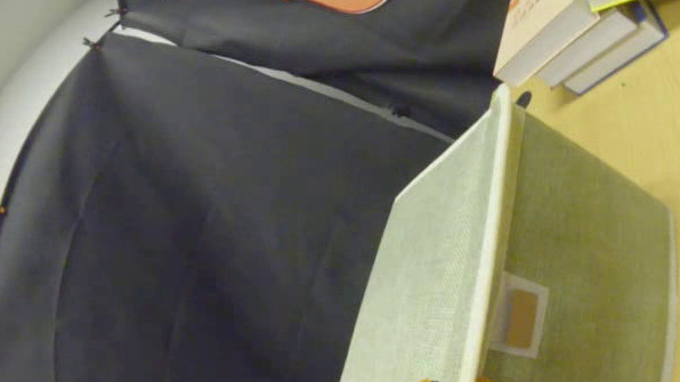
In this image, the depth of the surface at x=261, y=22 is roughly 37.7 in.
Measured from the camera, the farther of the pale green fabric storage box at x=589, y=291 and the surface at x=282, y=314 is the surface at x=282, y=314.
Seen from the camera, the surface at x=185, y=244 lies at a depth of 40.6 in.
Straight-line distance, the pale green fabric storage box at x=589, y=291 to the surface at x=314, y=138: 37.5 in.
